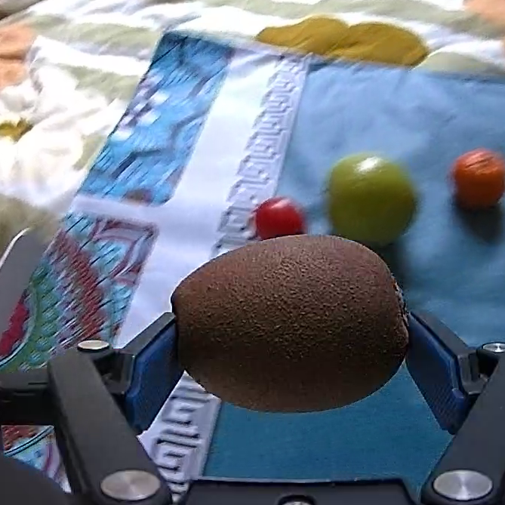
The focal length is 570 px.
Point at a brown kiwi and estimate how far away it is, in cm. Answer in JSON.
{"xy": [296, 321], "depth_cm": 12.4}
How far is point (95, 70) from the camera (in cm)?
80.5
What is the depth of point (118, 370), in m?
0.105
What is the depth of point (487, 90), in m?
0.438
